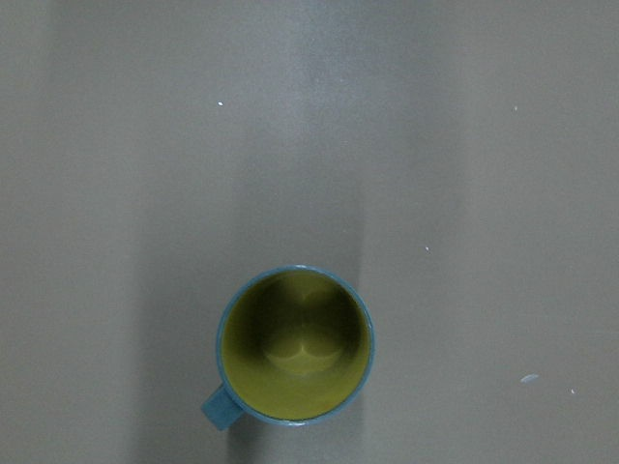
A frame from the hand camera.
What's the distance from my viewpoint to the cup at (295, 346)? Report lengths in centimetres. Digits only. 30.7
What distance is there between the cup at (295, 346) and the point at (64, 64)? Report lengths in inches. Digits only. 10.8
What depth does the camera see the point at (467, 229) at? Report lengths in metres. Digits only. 0.321
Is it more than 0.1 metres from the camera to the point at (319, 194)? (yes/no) yes
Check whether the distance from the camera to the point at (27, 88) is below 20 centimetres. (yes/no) no
